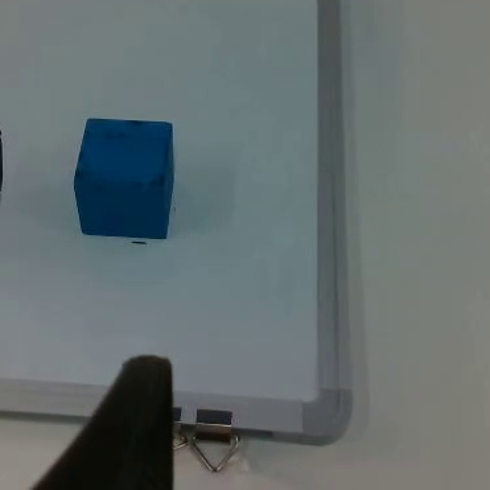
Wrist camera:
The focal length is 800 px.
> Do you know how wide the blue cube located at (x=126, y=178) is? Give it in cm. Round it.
5 centimeters
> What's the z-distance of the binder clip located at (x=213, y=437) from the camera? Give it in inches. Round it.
15 inches
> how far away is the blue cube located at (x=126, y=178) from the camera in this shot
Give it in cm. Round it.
43 centimeters
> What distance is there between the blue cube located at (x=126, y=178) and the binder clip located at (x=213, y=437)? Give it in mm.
140 millimeters
